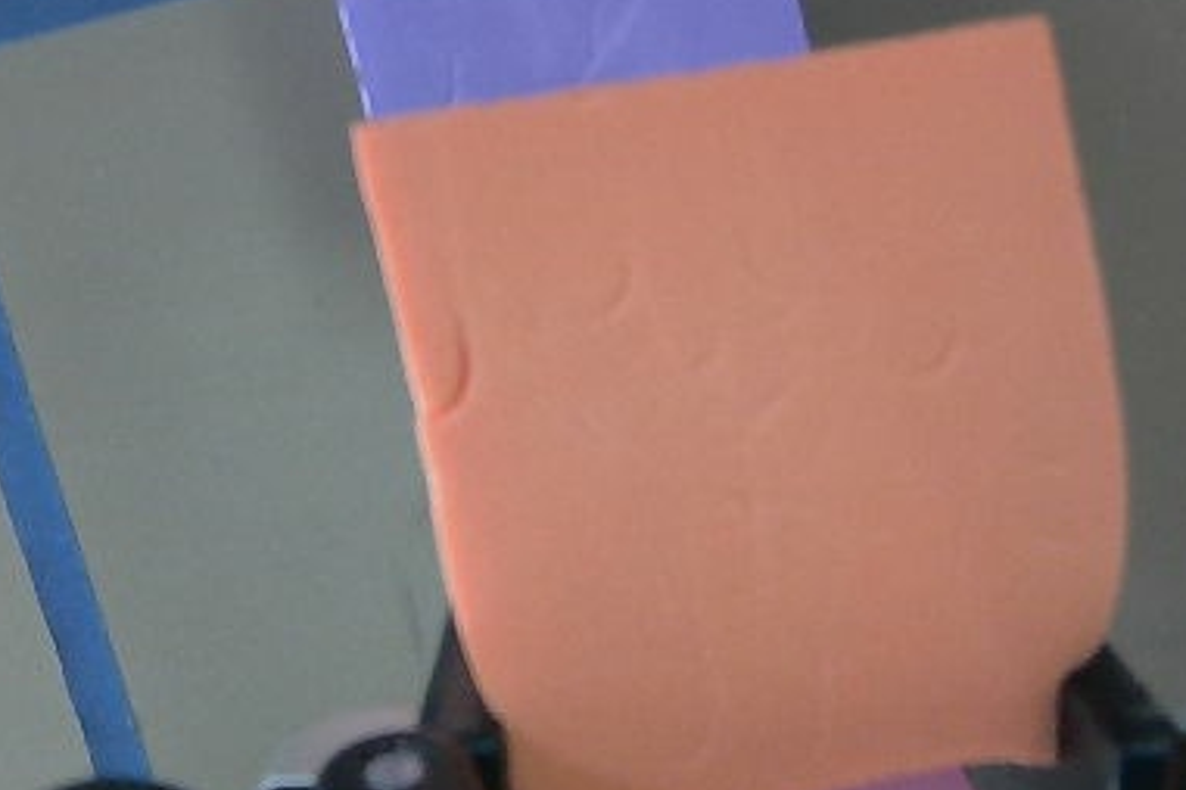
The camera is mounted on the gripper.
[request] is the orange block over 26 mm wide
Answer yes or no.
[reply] Yes.
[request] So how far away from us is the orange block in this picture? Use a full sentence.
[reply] Measured from the camera, the orange block is 125 mm away.
